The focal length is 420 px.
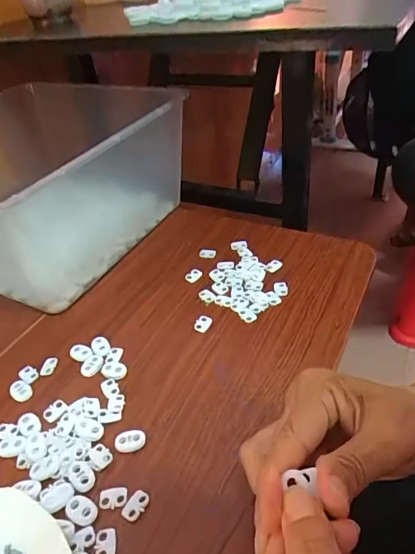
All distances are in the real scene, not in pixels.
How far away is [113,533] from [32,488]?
0.068 metres

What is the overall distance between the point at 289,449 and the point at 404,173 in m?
0.565

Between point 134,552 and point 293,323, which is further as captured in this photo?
point 293,323

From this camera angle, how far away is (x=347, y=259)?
45.8 centimetres

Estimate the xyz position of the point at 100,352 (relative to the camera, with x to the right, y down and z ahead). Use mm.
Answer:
(-97, 69, 381)

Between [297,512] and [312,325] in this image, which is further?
[312,325]

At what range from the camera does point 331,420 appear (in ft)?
0.754

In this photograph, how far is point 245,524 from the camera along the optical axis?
0.862 ft

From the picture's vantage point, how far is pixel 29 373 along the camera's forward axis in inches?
14.73

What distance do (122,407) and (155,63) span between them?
37.8 centimetres

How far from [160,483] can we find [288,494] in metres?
0.122

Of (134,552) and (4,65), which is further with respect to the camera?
(4,65)

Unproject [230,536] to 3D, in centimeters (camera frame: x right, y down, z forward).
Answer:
(1.4, 16.1, 26.0)

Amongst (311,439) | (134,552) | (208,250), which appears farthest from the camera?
(208,250)

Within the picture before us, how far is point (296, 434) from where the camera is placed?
21.9 centimetres

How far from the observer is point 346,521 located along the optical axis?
183mm

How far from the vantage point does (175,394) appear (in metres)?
0.342

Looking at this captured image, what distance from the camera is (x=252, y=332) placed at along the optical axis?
0.386 meters

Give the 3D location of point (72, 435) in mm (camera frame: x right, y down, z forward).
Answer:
(-103, 121, 320)

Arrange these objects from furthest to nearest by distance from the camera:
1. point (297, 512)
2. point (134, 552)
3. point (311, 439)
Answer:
point (134, 552) → point (311, 439) → point (297, 512)

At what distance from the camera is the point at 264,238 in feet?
1.593

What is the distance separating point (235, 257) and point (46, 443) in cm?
26.4
